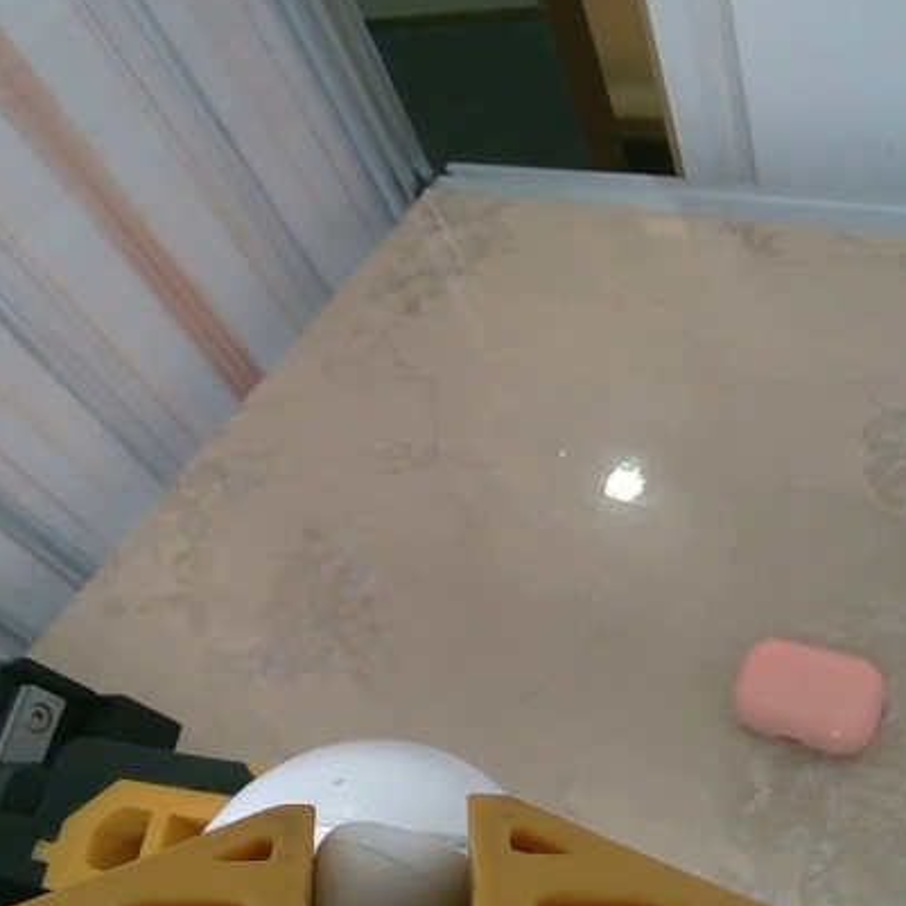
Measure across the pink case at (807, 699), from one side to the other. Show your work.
True span ≈ 4.4 cm
Edge pixels: (796, 741), (823, 648)
Apparent span = √((823 − 796)² + (741 − 648)²) = 97 px
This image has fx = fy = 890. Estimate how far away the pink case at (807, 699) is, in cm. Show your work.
Distance from the camera = focal length × true span / apparent span = 890 × 4.4 / 97 = 40.4 cm
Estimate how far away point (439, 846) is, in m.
0.091
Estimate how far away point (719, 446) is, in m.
0.511
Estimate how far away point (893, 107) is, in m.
0.593
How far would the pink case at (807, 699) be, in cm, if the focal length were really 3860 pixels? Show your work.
Distance from the camera = focal length × true span / apparent span = 3860 × 4.4 / 97 = 175.1 cm
